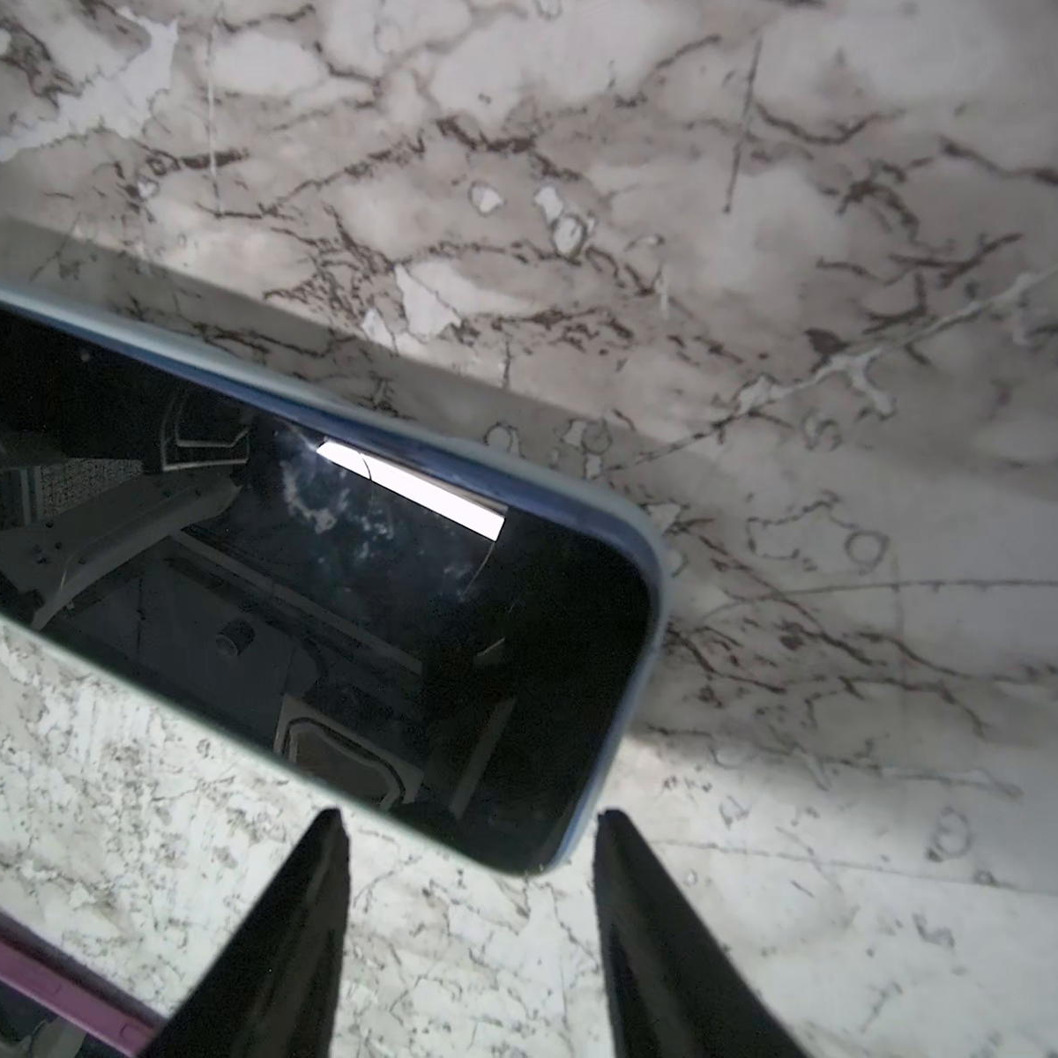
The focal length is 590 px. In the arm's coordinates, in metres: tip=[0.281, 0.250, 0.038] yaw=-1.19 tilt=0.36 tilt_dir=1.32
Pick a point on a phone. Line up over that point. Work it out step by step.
Phone: pixel (389, 600)
Spot straight below the gripper: (492, 778)
Gap right in the image: about -0.020 m
Gap up in the image: about 0.030 m
Image right, in the arm's axes = (cos(yaw), sin(yaw)) = (cos(-1.19), sin(-1.19)) = (0.372, -0.928)
Image up, in the arm's axes = (-sin(yaw), cos(yaw)) = (0.928, 0.372)
Move = gap right * image right + gap up * image up = -0.020 * (0.372, -0.928) + 0.030 * (0.928, 0.372) = (0.020, 0.030) m
New position = tip + move = (0.281, 0.250) + (0.020, 0.030) = (0.301, 0.280) m
Distance to move = sqrt(0.020^2 + 0.030^2) = 0.036 m
Already lined up (within 0.02 m)? 0.036 >= 0.02, so no
